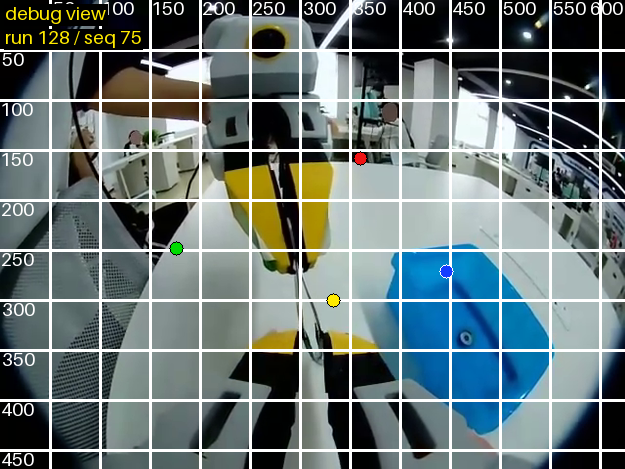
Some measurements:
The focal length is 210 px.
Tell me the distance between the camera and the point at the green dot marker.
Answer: 24.9 cm
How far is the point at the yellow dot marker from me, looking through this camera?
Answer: 19.4 cm
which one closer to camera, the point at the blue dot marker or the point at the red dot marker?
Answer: The point at the blue dot marker
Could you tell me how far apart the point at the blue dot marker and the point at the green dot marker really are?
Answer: 35.1 cm
